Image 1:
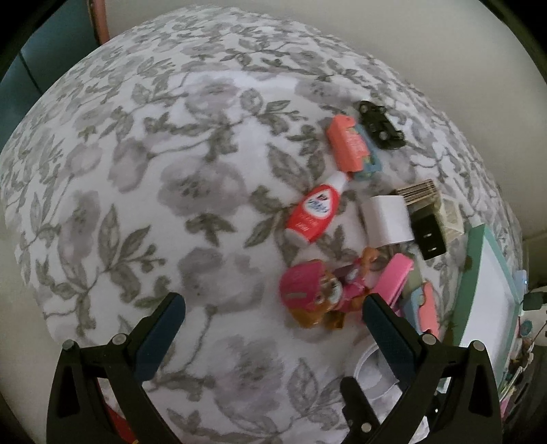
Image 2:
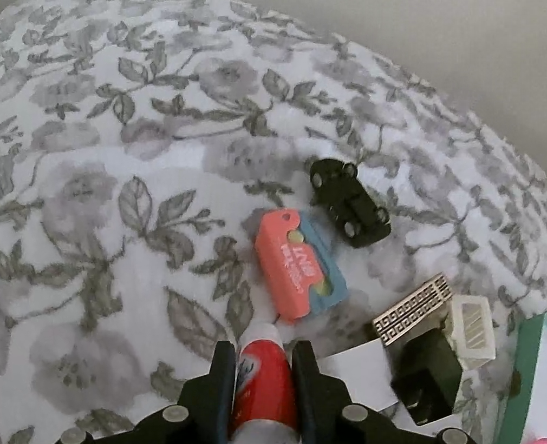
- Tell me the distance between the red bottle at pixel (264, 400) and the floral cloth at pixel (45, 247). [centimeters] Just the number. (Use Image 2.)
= 19.0
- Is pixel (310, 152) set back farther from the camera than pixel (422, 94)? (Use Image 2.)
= No.
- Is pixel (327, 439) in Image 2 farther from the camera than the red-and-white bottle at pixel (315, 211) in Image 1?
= No.
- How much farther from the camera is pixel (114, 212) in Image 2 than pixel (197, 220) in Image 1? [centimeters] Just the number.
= 5.8
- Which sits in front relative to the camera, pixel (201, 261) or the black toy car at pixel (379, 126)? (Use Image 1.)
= pixel (201, 261)
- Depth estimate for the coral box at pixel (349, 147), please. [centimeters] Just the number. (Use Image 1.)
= 17.3
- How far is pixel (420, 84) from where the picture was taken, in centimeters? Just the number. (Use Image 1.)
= 30.1
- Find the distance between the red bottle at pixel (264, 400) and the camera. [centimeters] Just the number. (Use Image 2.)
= 8.4
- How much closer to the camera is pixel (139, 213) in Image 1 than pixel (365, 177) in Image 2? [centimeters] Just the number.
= 12.7
